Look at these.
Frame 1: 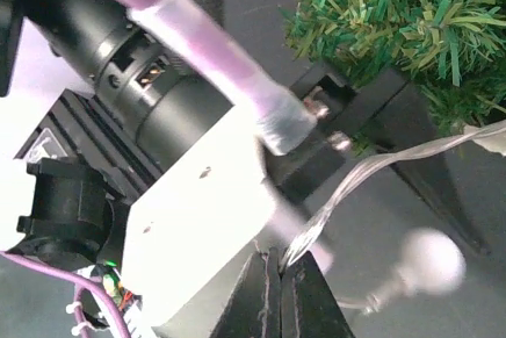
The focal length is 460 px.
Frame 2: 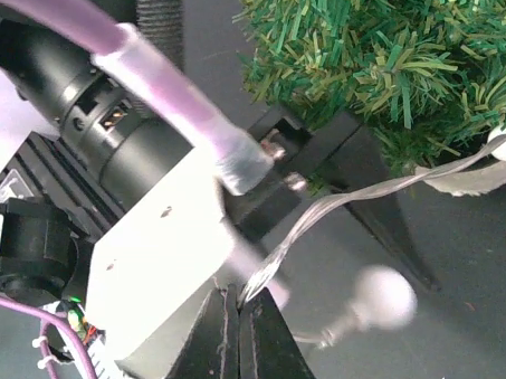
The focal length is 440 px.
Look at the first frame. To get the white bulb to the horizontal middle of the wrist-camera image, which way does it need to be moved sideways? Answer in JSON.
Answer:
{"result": "left"}
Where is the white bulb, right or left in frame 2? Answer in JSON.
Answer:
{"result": "right"}
